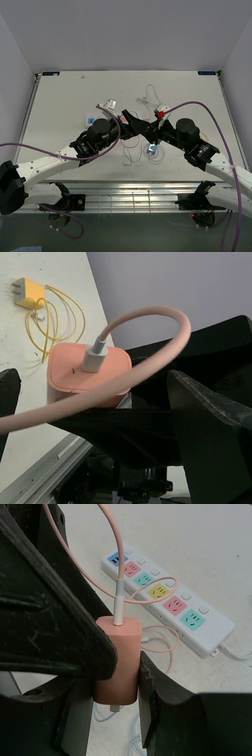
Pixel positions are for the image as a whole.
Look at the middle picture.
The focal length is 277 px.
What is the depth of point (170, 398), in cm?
14.4
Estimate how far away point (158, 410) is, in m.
0.15
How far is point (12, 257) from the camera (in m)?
0.46
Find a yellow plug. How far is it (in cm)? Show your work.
Position in the image: (29, 292)
Edge pixels: (14, 294), (44, 294)
Span in pixels = 44 - 14 = 30 px
True span ≈ 5.0 cm
Depth = focal length × true span / span in pixels = 277 × 5.0 / 30 = 46.2 cm
